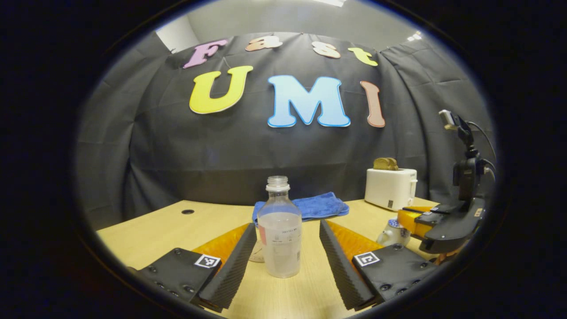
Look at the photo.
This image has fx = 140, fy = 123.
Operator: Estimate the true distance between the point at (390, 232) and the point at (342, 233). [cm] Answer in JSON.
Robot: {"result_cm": 20.9}
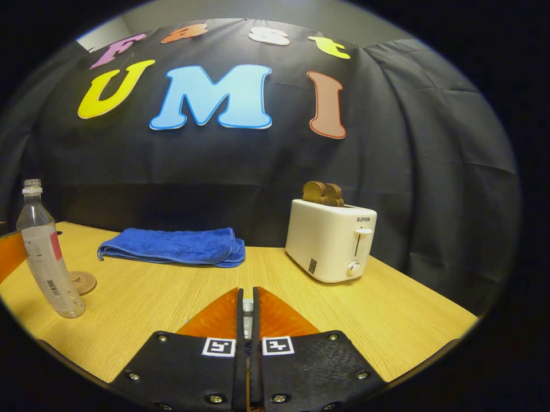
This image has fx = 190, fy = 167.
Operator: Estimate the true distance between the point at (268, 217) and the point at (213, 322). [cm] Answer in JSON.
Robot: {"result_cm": 44.4}
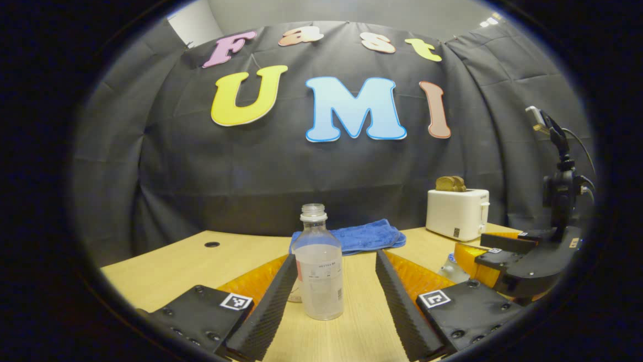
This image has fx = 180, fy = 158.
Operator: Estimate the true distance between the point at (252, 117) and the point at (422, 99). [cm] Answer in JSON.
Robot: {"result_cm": 76.5}
